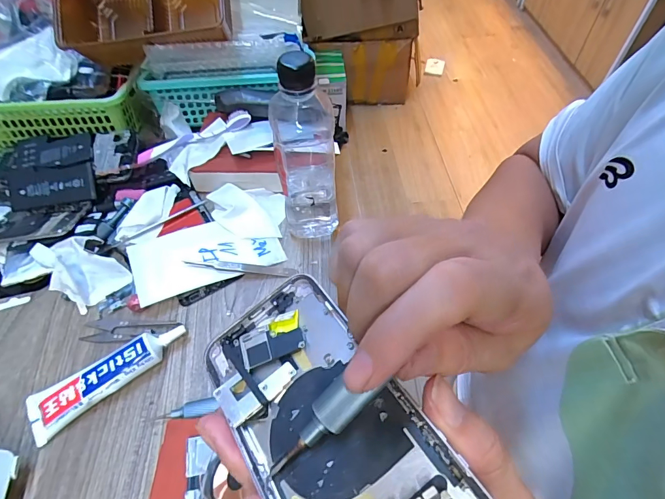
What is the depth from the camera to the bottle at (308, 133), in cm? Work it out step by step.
Edges: (289, 51), (321, 236)
Actual size across the view ≈ 18.2 cm
Apparent size = √((321 − 289)² + (236 − 51)²) = 188 px
Focal length ≈ 390 px
Distance = focal length × actual size ÷ apparent size = 390 × 18.2 ÷ 188 = 37.8 cm
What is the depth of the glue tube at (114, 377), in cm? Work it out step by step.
Edges: (32, 433), (182, 324)
Actual size across the view ≈ 16.5 cm
Apparent size = √((182 − 32)² + (433 − 324)²) = 185 px
Distance = focal length × actual size ÷ apparent size = 390 × 16.5 ÷ 185 = 34.8 cm
